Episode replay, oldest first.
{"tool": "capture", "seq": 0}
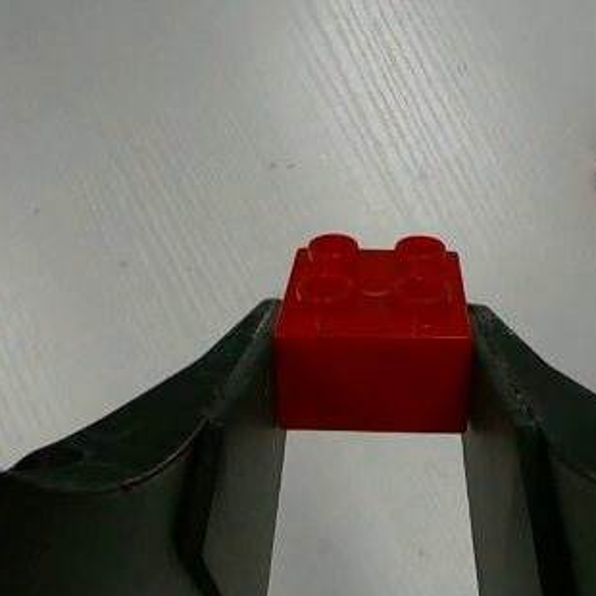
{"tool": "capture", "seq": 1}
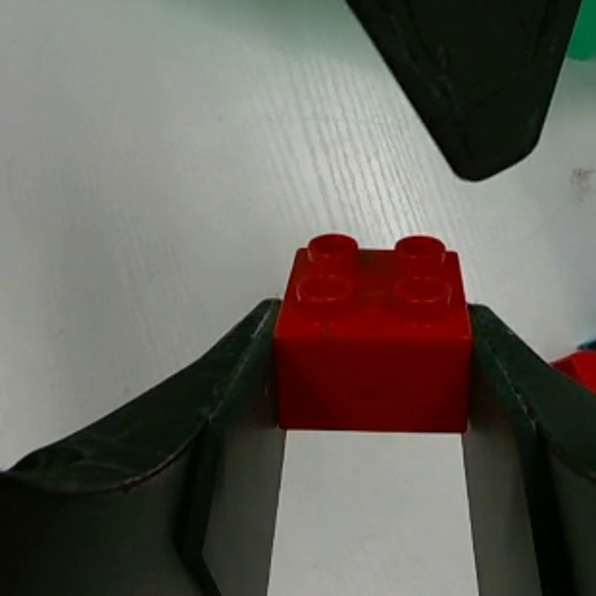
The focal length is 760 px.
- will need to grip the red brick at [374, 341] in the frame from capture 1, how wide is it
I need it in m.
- Close to 0.031 metres.
